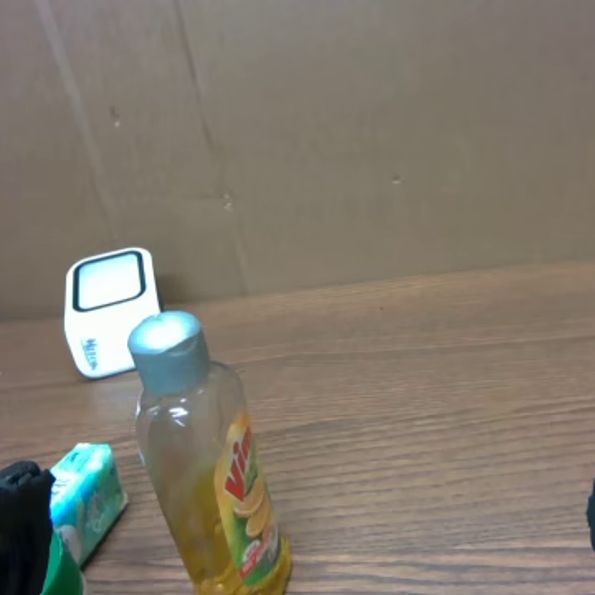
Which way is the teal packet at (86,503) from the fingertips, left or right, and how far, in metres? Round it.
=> 0.15 m left.
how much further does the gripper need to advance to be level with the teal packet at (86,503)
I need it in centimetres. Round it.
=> The teal packet at (86,503): 17 cm.
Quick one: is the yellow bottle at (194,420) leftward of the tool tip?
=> yep
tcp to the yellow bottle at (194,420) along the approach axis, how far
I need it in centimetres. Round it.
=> Approximately 11 cm.
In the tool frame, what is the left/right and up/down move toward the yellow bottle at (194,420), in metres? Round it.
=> It's 0.06 m left and 0.07 m down in the gripper's frame.
